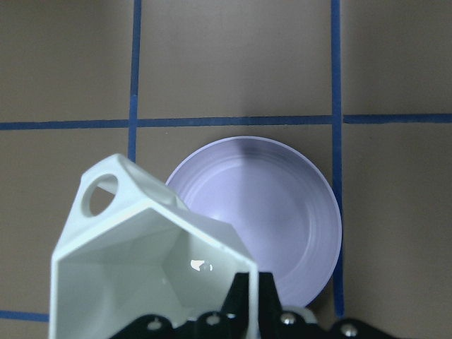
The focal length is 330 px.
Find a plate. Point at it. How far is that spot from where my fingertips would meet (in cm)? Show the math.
Where the fingertips would meet: pixel (253, 288), depth: about 16.0 cm
Plate: pixel (251, 183), depth: about 36.7 cm
Forward = object depth - fingertip depth = 36.7 - 16.0 = 20.7 cm
Right of the fingertips: about 1.4 cm
Down from the fingertips: about -4.2 cm
Total distance = sqrt(forward^2 + right^2 + down^2) = sqrt(20.7^2 + 1.4^2 + (-4.2)^2) = 21.2 cm
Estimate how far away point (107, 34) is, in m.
0.406
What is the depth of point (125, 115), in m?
0.398
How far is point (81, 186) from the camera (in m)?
0.182
